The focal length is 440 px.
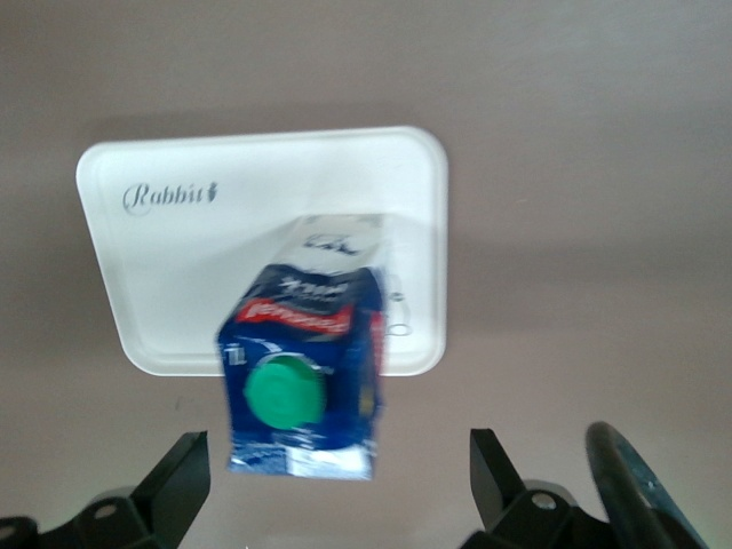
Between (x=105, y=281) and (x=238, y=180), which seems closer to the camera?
(x=238, y=180)

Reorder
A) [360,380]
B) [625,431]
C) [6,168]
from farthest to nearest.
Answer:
[625,431] → [6,168] → [360,380]

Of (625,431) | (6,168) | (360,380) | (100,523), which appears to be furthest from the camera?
(625,431)

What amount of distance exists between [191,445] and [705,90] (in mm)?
398

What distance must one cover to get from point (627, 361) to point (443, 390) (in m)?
0.17

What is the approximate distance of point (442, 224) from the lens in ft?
1.20

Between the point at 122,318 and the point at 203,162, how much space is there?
17.4cm

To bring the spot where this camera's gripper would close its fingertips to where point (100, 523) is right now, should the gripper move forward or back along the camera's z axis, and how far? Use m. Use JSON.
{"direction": "back", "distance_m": 0.065}

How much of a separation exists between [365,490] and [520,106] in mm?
407

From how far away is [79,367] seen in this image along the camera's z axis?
450mm

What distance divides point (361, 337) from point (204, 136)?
0.794 feet

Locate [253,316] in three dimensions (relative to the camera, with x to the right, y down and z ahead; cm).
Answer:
(-5.6, 1.9, 21.5)

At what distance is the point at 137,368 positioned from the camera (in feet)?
1.46

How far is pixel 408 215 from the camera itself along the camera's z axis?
36.3 centimetres

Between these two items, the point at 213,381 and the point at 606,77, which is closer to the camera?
the point at 606,77

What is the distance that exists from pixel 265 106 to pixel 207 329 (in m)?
0.21

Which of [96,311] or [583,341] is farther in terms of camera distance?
[96,311]

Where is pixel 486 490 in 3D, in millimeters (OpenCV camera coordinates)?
(34, 62, 127)

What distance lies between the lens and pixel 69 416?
0.47 meters

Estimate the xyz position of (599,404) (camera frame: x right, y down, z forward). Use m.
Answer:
(0.220, 0.122, 0.418)

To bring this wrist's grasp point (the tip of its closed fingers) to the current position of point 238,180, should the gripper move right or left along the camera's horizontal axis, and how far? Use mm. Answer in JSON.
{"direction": "left", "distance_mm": 97}

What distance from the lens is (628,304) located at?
1.249 ft

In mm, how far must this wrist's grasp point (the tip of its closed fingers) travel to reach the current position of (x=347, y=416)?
42

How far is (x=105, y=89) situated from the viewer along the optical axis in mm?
353

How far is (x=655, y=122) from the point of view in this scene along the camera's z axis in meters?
0.33

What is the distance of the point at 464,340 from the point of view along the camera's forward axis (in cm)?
40.6

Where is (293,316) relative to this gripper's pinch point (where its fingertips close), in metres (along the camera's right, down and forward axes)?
(-0.026, -0.040, 0.052)
